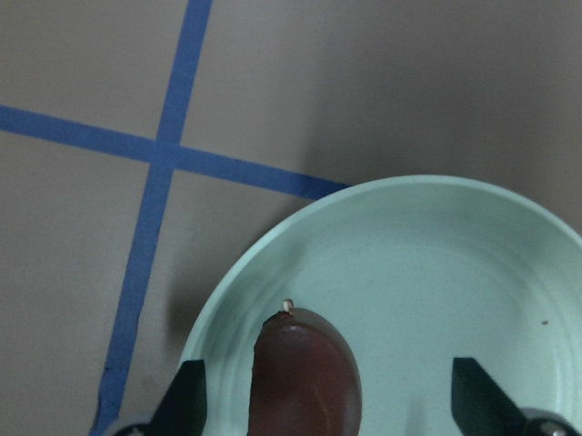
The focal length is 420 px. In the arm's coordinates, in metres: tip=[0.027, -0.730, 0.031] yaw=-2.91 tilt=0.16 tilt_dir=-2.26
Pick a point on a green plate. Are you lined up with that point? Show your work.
Green plate: at (431, 270)
Spot straight below the gripper: (326, 370)
Error right in the picture ≈ 0.052 m
Error up in the picture ≈ 0.034 m
Picture right, in the arm's axes = (cos(yaw), sin(yaw)) = (cos(-2.91), sin(-2.91)) = (-0.973, -0.230)
Picture up, in the arm's axes = (-sin(yaw), cos(yaw)) = (0.230, -0.973)
Move = error right × picture right + error up × picture up = 0.052 × (-0.973, -0.230) + 0.034 × (0.230, -0.973) = (-0.043, -0.045) m
Goal = tip + move = (0.027, -0.730) + (-0.043, -0.045) = (-0.016, -0.775) m
Distance to move = √((-0.043)² + (-0.045)²) = 0.062 m
Lined up (within 0.02 m)? 0.062 ≥ 0.02, so no
